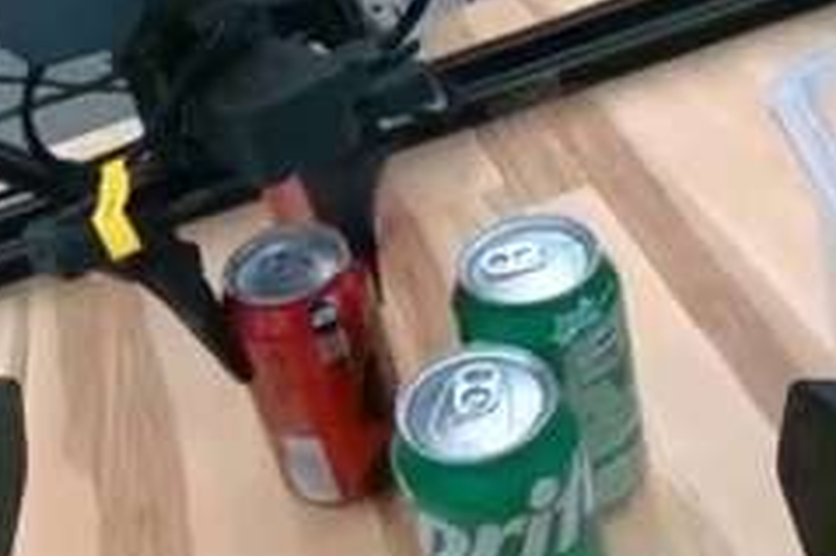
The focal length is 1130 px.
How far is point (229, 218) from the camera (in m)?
0.756
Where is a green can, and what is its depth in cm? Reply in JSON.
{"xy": [494, 470], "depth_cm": 36.4}
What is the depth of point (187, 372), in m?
0.639
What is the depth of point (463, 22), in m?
0.873
